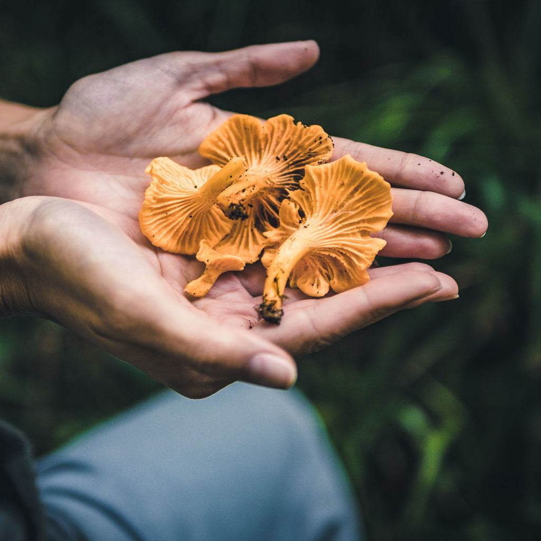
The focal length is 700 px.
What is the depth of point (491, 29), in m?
0.401
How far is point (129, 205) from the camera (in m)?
0.291
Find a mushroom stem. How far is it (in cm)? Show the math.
Position in the image: (282, 273)
Endpoints: (264, 319), (305, 227)
Size in the image = √((305 − 264)² + (319 − 227)²) = 101 px
Actual size ≈ 3.8 cm
Distance = focal length × actual size / size in the image = 700 × 3.8 / 101 = 26.3 cm
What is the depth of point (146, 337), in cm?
21.8
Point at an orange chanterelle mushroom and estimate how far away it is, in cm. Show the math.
Position in the image: (325, 233)
Endpoints: (265, 319), (369, 170)
Size in the image = √((369 − 265)² + (319 − 170)²) = 182 px
Actual size ≈ 7.1 cm
Distance = focal length × actual size / size in the image = 700 × 7.1 / 182 = 27.3 cm
